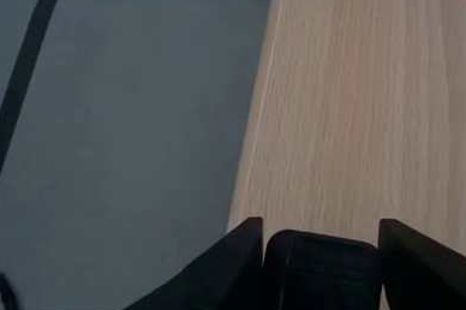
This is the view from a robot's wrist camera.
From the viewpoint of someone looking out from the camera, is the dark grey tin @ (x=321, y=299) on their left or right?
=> Right.
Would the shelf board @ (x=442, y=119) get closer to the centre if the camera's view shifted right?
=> Yes.
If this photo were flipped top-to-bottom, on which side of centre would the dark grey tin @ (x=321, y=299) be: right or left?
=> Right.
